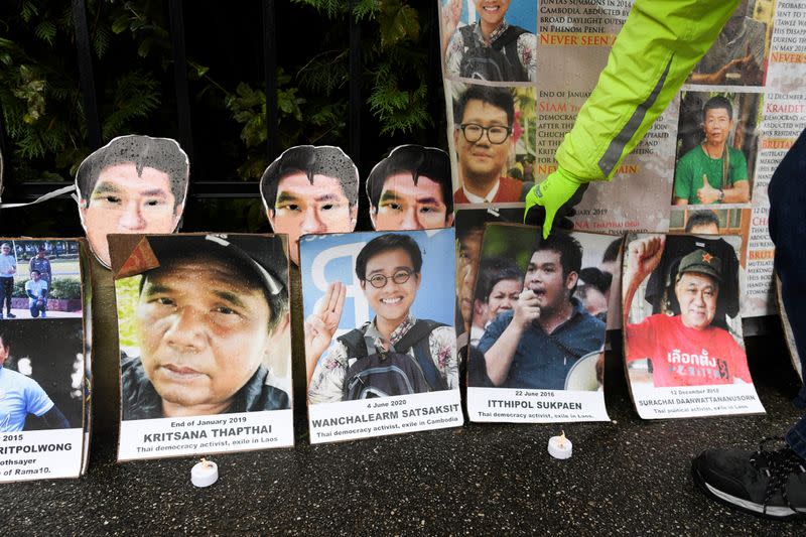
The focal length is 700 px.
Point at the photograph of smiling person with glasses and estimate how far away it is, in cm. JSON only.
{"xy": [387, 332], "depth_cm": 134.4}
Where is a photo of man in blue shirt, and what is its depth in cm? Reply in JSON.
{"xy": [543, 323], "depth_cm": 140.7}
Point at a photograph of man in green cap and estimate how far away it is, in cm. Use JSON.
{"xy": [684, 329], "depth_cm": 147.3}
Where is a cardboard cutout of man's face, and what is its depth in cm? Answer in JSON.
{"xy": [131, 189], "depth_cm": 129.4}
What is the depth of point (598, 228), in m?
1.457
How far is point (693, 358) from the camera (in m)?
1.453
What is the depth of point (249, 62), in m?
1.632
